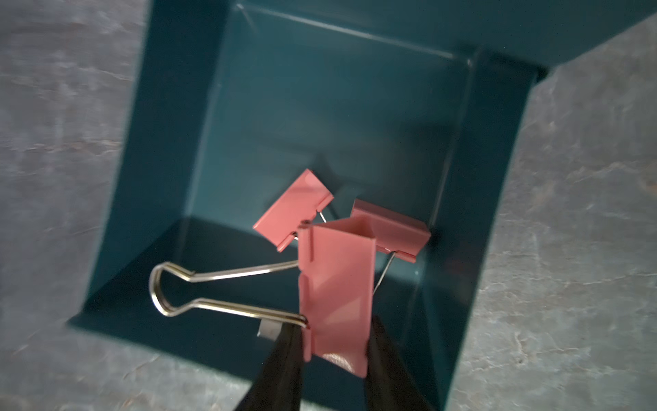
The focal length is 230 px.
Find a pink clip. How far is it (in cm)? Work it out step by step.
Location: (306, 197)
Edges: (267, 238), (321, 182)
Apparent size = sqrt((321 - 267)^2 + (238 - 182)^2) = 78 px
True size: about 5.1 cm
Depth = focal length * true size / apparent size = 230 * 5.1 / 78 = 15.0 cm
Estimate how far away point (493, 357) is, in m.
0.162
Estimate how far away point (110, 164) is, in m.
0.178
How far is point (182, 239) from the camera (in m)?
0.174
